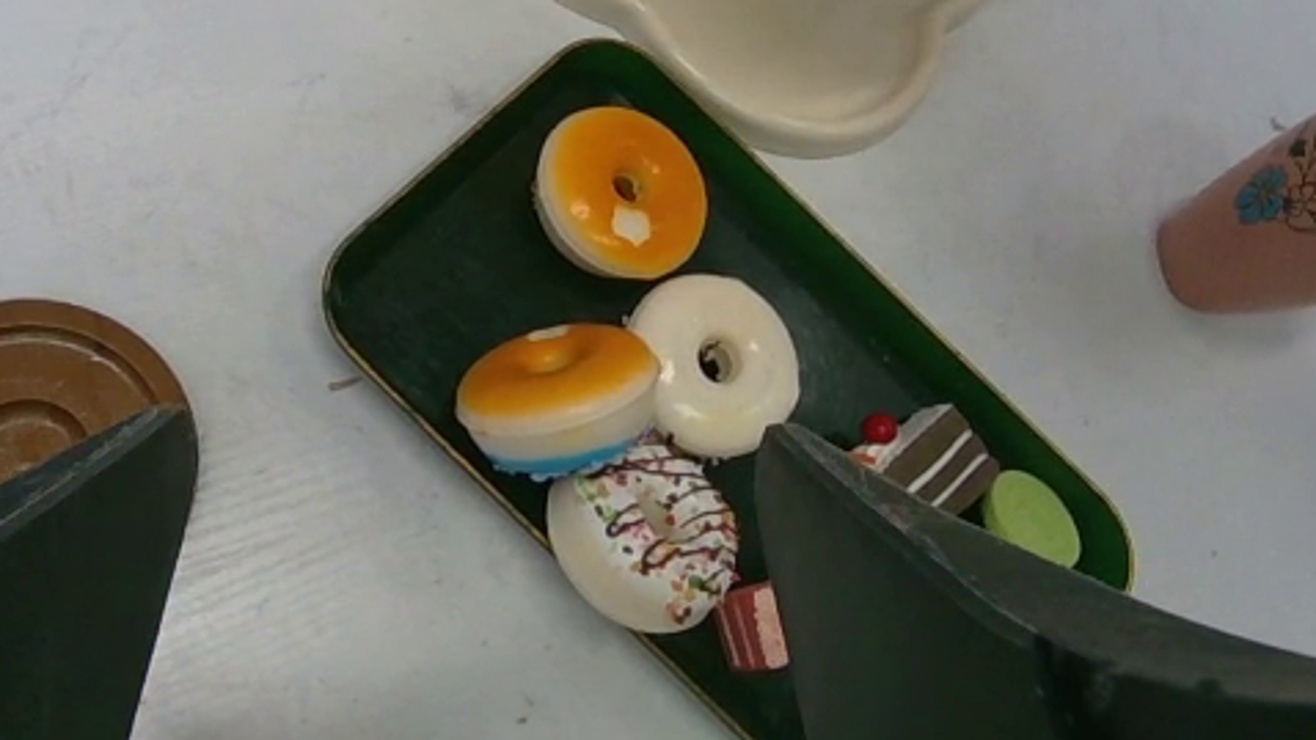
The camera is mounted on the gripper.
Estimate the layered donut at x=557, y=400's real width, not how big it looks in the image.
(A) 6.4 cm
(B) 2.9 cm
(A)
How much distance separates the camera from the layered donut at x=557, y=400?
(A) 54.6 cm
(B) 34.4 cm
(B)
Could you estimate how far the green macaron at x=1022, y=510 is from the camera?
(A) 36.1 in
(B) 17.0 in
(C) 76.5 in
(B)
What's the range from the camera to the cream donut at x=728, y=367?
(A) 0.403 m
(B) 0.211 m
(A)
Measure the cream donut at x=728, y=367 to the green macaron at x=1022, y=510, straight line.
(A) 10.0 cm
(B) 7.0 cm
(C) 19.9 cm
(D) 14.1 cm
(D)
